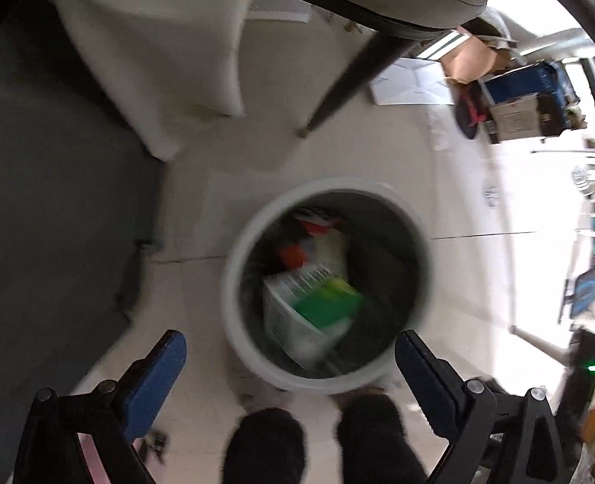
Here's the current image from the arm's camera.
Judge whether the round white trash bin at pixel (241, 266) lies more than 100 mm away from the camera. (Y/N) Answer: Y
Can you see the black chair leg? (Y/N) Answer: Y
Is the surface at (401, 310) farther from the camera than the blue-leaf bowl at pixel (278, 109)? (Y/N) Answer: blue-leaf bowl not found
